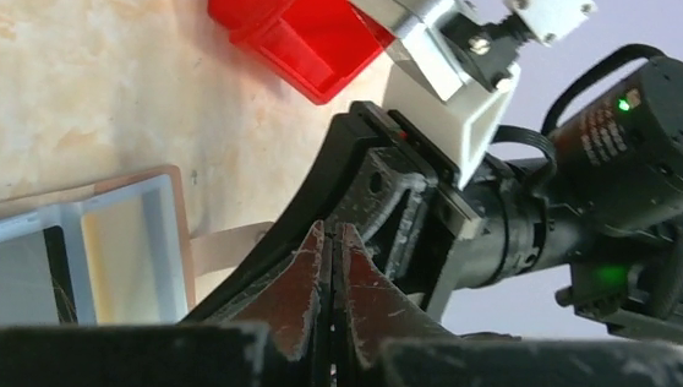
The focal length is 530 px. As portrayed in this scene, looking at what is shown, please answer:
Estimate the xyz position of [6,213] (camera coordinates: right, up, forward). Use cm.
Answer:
(-11.8, -0.7, 18.3)

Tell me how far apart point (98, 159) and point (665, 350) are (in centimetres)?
22.8

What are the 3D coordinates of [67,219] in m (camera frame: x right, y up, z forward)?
(-0.102, -0.010, 0.195)

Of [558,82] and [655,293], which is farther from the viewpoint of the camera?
[558,82]

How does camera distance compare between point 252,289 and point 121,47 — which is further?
point 121,47

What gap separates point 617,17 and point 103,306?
84.5 centimetres

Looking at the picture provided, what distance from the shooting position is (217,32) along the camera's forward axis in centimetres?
30.9

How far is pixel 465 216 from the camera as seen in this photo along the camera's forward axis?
179mm

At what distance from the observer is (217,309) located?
8.22 inches

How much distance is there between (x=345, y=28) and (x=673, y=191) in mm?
247

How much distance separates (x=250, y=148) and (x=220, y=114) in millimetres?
38

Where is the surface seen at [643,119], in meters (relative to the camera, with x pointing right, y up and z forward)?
(0.108, 0.027, 0.189)

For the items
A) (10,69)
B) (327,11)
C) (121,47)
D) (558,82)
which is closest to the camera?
(10,69)

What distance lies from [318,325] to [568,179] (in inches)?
6.79

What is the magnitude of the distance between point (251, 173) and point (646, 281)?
230 millimetres

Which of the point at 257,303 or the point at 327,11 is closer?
the point at 257,303

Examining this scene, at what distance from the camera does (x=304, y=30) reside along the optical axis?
1.259 feet

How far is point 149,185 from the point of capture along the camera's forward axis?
0.790 feet

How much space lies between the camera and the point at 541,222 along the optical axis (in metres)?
0.236

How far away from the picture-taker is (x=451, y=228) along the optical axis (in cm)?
18.4

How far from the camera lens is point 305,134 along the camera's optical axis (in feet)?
1.400

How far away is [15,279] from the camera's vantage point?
17.4 centimetres

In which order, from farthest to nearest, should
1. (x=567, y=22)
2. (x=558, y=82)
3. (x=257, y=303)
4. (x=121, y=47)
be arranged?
1. (x=558, y=82)
2. (x=121, y=47)
3. (x=567, y=22)
4. (x=257, y=303)
